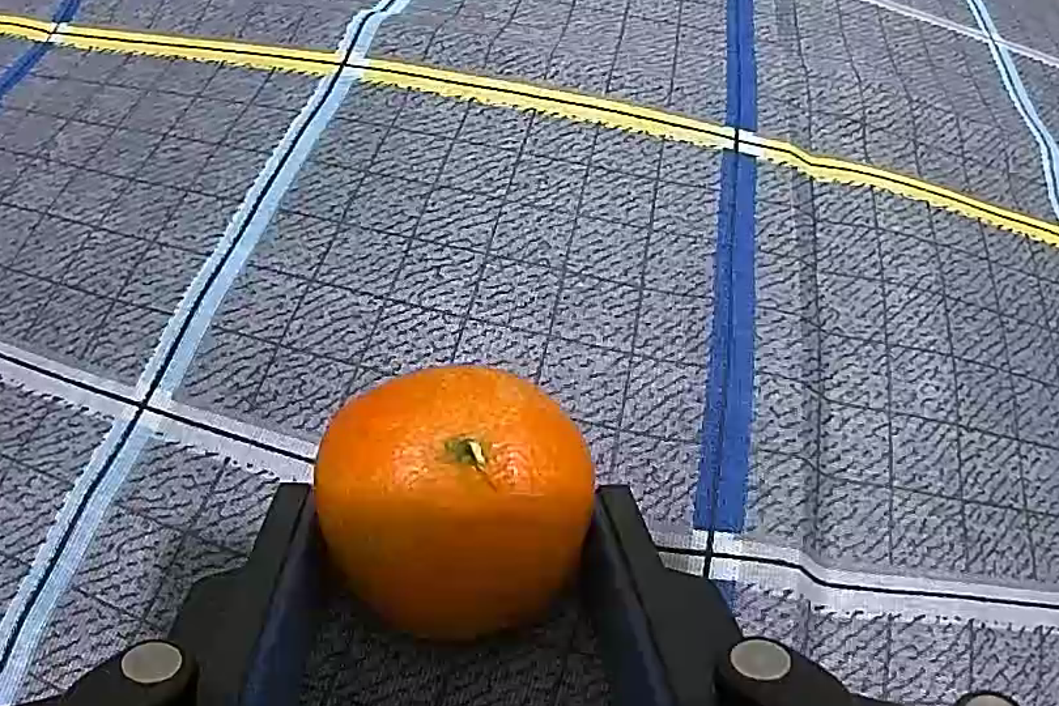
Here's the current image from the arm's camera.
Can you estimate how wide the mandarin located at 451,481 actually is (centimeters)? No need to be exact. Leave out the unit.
4

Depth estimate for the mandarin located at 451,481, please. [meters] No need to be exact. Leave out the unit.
0.10

